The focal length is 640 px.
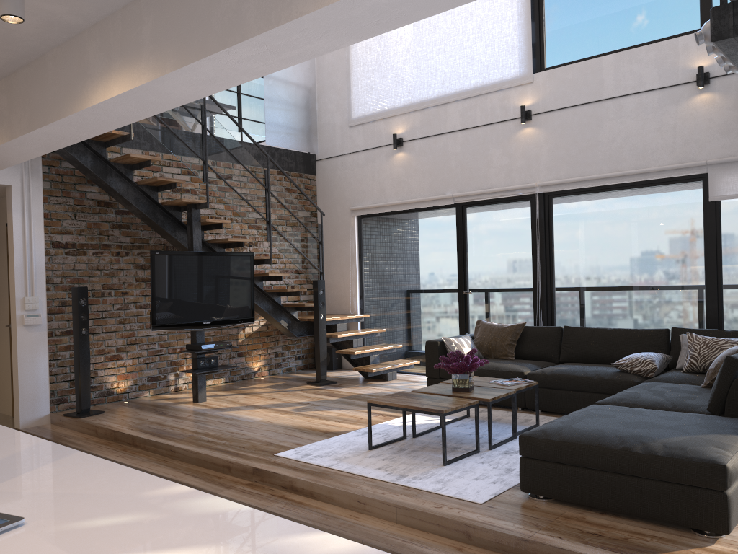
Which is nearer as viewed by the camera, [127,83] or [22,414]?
[127,83]

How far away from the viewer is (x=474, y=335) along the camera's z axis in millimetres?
6595

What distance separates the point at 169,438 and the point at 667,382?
3824mm

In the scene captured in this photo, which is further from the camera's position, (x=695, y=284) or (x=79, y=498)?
(x=695, y=284)

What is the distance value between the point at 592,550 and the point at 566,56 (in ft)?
17.3

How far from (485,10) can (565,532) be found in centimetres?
589

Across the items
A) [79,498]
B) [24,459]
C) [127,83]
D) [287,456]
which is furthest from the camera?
[287,456]

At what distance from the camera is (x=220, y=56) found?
9.56 ft

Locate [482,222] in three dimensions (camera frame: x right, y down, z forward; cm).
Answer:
(129, -73, 727)

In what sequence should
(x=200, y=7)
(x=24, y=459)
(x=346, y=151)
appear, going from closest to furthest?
1. (x=24, y=459)
2. (x=200, y=7)
3. (x=346, y=151)

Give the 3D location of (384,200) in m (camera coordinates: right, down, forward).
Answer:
(0.20, -1.09, 8.09)

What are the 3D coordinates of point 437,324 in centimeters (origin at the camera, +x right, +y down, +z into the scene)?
(82, 46, 769)

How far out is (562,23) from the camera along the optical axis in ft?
21.6

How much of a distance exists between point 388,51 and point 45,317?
5.00 meters

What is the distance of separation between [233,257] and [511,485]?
13.1ft

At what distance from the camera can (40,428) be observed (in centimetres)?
592

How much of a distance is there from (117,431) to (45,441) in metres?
3.52

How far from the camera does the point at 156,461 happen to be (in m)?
4.70

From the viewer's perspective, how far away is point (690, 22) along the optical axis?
228 inches

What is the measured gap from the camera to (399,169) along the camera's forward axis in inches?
312

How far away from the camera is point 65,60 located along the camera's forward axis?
3841 millimetres

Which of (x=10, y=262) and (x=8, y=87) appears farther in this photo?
(x=10, y=262)

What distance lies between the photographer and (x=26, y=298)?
5.95m
